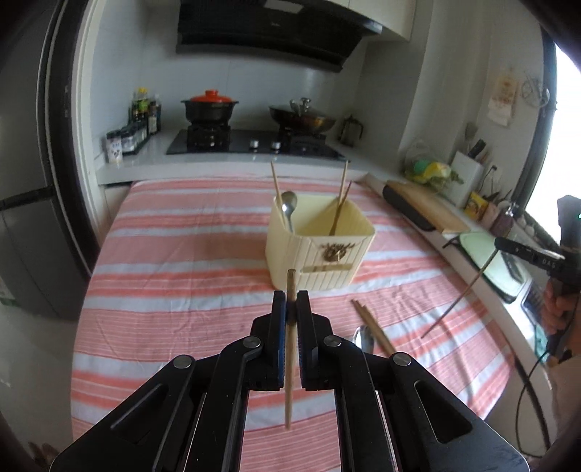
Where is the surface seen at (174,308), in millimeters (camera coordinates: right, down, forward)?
(-175, 103, 300)

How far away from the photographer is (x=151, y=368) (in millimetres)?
218

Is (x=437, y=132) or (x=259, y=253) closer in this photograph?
(x=259, y=253)

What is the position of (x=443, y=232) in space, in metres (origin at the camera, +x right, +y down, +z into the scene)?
(0.453, -0.022, 0.541)

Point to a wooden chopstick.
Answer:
(289, 349)

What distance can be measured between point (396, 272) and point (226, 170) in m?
0.564

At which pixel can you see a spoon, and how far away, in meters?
(363, 340), 0.300 meters

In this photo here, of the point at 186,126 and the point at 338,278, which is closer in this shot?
the point at 338,278

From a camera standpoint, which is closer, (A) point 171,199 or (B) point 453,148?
(A) point 171,199

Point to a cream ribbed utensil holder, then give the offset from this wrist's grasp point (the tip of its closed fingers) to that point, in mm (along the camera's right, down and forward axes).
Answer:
(320, 241), offset (44, -32, 182)

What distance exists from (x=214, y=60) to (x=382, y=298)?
4.038ft

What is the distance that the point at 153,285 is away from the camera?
0.320m

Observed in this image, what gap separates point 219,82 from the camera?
2.960 feet

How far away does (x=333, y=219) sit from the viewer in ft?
1.379

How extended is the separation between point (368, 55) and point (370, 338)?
1.444 m

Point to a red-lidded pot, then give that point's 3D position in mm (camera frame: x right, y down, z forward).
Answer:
(211, 105), at (-293, -509, 703)

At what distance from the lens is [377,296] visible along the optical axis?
0.400m

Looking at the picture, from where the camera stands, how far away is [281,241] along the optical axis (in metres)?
0.327

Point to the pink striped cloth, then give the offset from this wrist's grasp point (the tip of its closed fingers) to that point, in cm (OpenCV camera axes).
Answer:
(182, 272), offset (-18.4, 2.2, 22.5)

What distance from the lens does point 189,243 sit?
41.6cm

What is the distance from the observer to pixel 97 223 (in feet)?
1.783

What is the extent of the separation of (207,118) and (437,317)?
0.963m
